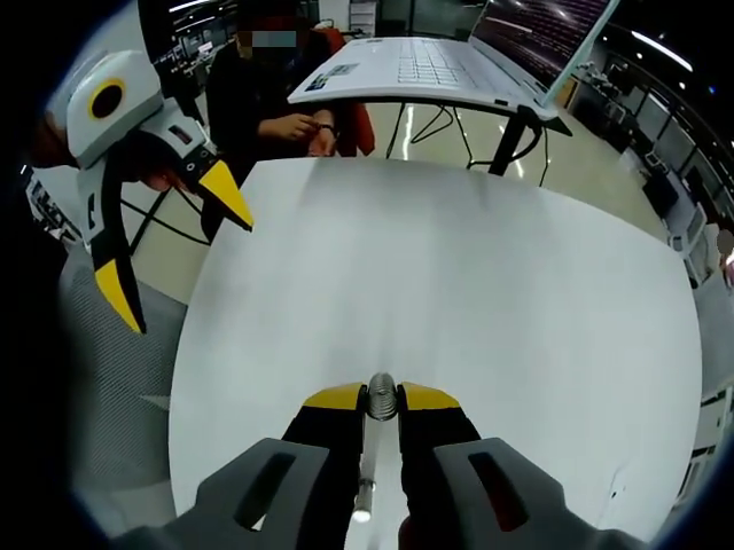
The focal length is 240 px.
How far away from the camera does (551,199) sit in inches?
11.76

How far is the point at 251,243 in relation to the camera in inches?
10.16

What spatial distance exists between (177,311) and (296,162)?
0.875ft

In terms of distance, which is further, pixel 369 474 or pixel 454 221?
pixel 454 221

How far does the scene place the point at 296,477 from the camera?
0.138 ft

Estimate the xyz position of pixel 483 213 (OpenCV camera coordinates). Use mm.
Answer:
(135, -84, 278)

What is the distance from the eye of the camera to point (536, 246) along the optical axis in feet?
0.849

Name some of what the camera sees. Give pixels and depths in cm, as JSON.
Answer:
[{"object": "spring", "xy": [382, 392], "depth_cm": 11.3}]

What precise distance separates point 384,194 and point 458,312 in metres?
0.167

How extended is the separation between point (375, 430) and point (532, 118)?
30.7 cm

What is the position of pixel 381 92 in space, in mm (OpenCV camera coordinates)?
(4, -167, 168)

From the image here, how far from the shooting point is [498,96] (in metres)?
0.153

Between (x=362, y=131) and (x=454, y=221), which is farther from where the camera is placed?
(x=362, y=131)

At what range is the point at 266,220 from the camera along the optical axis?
27.2cm

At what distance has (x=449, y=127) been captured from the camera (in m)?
1.680

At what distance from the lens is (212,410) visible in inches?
6.92

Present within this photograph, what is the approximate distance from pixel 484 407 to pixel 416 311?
114 mm

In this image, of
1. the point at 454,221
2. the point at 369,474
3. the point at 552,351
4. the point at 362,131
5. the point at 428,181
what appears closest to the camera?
the point at 369,474
